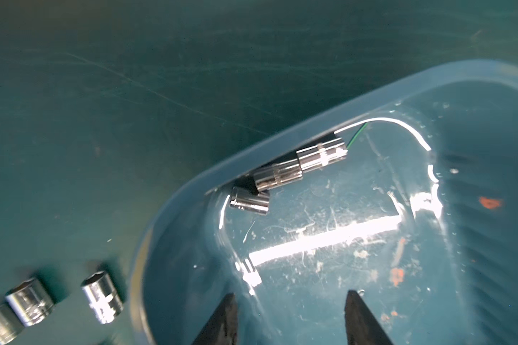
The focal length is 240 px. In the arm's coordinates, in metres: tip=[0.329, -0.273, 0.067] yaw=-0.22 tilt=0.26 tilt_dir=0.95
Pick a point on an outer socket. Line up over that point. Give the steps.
Outer socket: pixel (320, 156)
Going straight down, the gripper lands at: (284, 220)
Error right in the picture: about 0.020 m
Error up in the picture: about 0.037 m
Picture right, in the arm's axes = (cos(yaw), sin(yaw)) = (cos(-0.22), sin(-0.22)) = (0.976, -0.218)
Picture up, in the arm's axes = (-sin(yaw), cos(yaw)) = (0.218, 0.976)
Move = error right * picture right + error up * picture up = 0.020 * (0.976, -0.218) + 0.037 * (0.218, 0.976) = (0.028, 0.032) m
Target = tip + move = (0.329, -0.273) + (0.028, 0.032) = (0.357, -0.241) m
Length of the move = sqrt(0.028^2 + 0.032^2) = 0.043 m
Lined up already (within 0.02 m)? 0.043 >= 0.02, so no
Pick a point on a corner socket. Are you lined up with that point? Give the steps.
Corner socket: pixel (249, 200)
Going straight down, the gripper lands at: (284, 220)
Error right in the picture: about -0.019 m
Error up in the picture: about 0.014 m
Picture right, in the arm's axes = (cos(yaw), sin(yaw)) = (cos(-0.22), sin(-0.22)) = (0.976, -0.218)
Picture up, in the arm's axes = (-sin(yaw), cos(yaw)) = (0.218, 0.976)
Move = error right * picture right + error up * picture up = -0.019 * (0.976, -0.218) + 0.014 * (0.218, 0.976) = (-0.015, 0.018) m
Target = tip + move = (0.329, -0.273) + (-0.015, 0.018) = (0.314, -0.255) m
Length of the move = sqrt((-0.015)^2 + 0.018^2) = 0.023 m
Lined up (within 0.02 m)? 0.023 >= 0.02, so no
